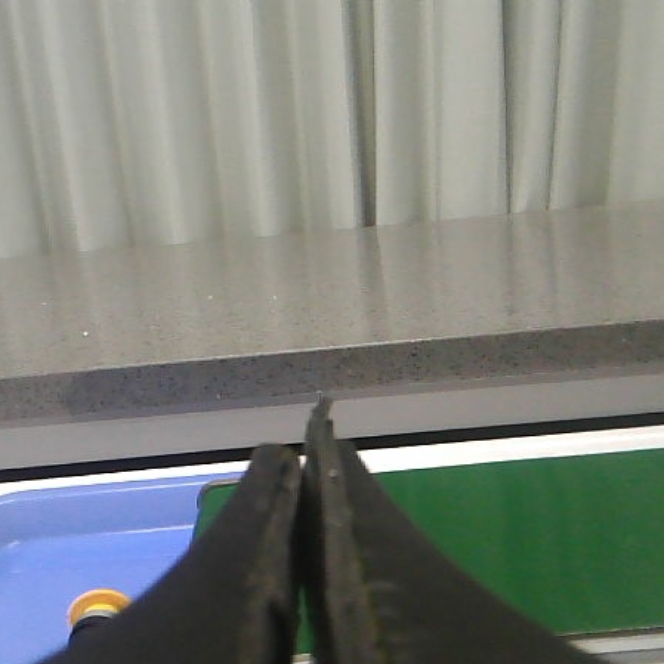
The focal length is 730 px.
Input: Sorting the button seen at (98, 604) and the green conveyor belt seen at (568, 540) by pixel x in ascending order, which comes first, the button seen at (98, 604) or the green conveyor belt seen at (568, 540)?
Options: the green conveyor belt | the button
Output: the button
Input: Suppose someone exchanges the positions of the button seen at (98, 604) and the green conveyor belt seen at (568, 540); where would the green conveyor belt seen at (568, 540) sit relative to the button seen at (98, 604) in the photo, right or left?
Options: left | right
Output: left
